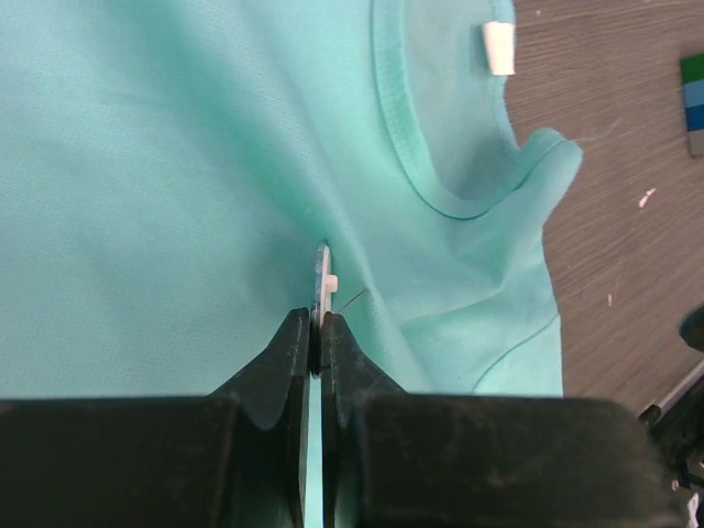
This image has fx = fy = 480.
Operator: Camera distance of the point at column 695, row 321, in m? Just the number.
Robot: 0.126
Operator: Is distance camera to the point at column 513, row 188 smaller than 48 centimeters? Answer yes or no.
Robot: Yes.
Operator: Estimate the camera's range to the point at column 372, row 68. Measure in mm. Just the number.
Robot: 220
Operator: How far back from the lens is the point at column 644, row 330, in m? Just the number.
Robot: 0.366
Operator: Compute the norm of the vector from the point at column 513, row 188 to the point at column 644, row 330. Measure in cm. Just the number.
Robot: 19.8
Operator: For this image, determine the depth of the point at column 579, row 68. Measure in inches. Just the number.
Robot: 12.6
